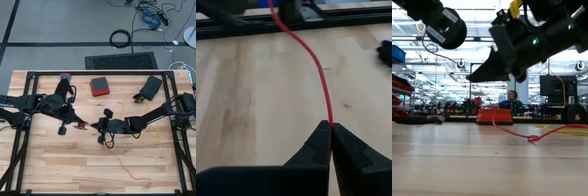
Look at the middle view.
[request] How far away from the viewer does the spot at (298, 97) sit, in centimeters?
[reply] 27.1
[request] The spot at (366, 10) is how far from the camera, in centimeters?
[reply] 47.4
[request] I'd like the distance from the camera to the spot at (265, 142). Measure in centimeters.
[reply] 21.9
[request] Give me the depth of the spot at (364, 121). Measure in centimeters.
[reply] 22.8
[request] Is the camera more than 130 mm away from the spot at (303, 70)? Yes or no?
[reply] Yes.
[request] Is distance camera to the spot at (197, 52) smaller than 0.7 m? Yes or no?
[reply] Yes.
